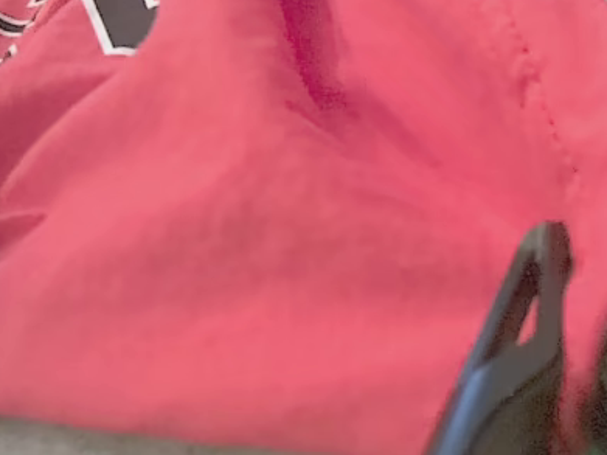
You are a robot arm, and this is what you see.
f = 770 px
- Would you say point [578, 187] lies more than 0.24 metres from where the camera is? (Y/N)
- N
